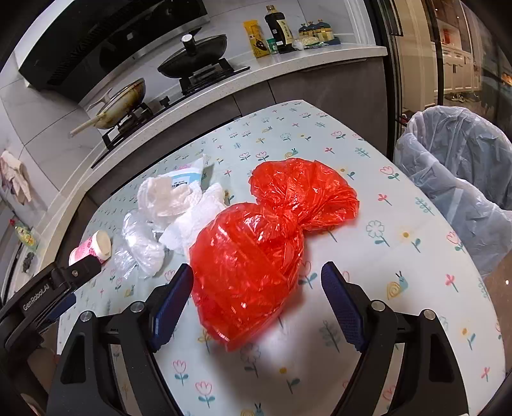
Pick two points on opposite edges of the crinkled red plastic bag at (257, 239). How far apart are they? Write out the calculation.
Actual span ≈ 5.9 cm
Edges: (223, 210), (297, 274)
Apparent span = √((297 - 223)² + (274 - 210)²) = 98 px
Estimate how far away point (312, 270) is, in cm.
14.4
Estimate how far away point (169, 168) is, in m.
0.373
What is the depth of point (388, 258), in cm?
12.4
